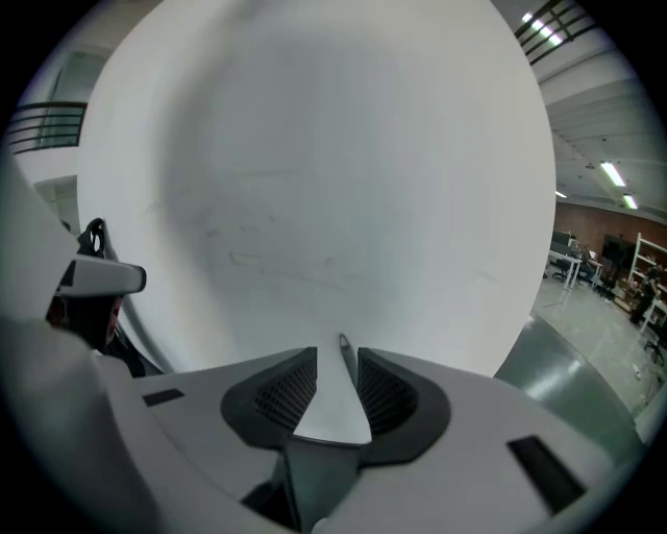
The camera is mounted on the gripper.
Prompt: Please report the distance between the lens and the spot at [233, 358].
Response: Around 12.6 inches

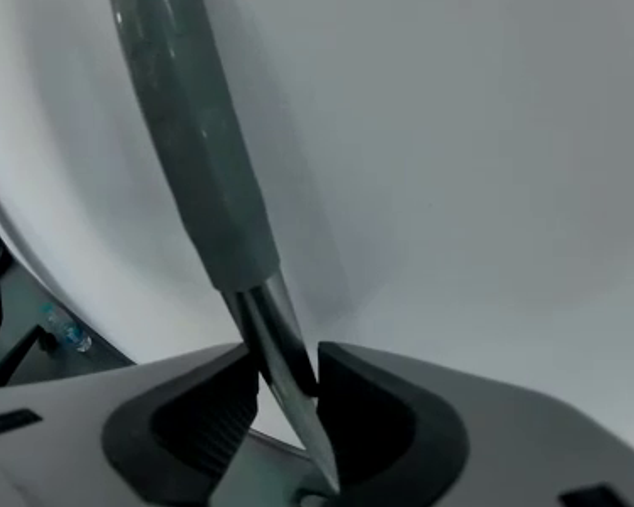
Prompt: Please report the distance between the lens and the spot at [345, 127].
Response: Around 2.6 inches

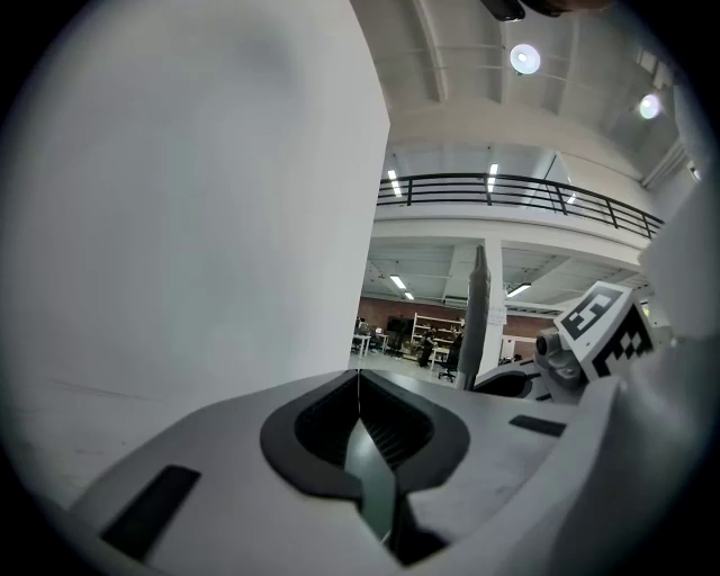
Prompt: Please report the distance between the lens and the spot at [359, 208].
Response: Around 16.6 inches

